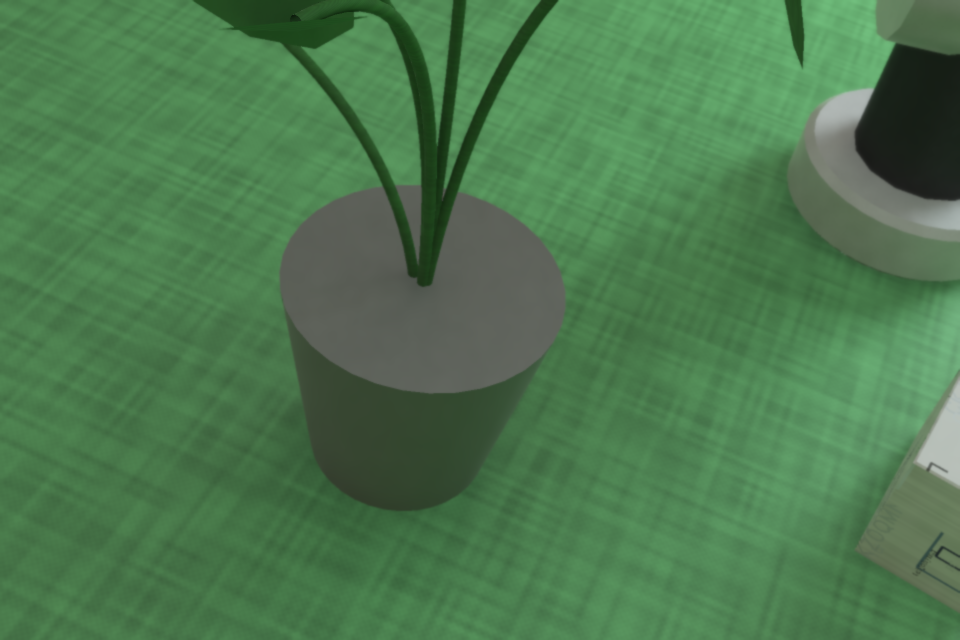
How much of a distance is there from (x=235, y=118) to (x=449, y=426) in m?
0.265

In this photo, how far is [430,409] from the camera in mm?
428

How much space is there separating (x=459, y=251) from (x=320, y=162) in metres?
0.183

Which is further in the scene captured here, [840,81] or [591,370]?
[840,81]

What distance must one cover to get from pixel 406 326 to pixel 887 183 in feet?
0.983

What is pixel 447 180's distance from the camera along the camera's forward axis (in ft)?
2.066

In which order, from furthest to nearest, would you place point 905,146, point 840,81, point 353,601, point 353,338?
point 840,81, point 905,146, point 353,601, point 353,338

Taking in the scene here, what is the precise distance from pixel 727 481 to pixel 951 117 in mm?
204

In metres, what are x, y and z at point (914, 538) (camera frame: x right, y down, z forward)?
(0.167, 0.084, 0.491)

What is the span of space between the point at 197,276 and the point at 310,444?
10.3 centimetres

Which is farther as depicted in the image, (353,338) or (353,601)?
(353,601)

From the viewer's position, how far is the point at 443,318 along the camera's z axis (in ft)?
1.448

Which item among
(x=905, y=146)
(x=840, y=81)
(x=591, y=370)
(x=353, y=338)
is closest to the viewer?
(x=353, y=338)

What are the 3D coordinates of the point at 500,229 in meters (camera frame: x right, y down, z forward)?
(0.008, -0.034, 0.476)

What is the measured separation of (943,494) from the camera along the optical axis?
0.470 metres

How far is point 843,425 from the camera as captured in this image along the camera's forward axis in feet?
1.834

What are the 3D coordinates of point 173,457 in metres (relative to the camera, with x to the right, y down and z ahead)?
(-0.119, 0.054, 0.496)

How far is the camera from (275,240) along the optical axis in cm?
58.4

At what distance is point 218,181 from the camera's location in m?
0.605

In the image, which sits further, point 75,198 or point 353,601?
point 75,198

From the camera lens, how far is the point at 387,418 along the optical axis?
1.427 feet

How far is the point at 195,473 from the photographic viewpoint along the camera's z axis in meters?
0.493

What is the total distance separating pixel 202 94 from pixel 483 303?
10.49 inches
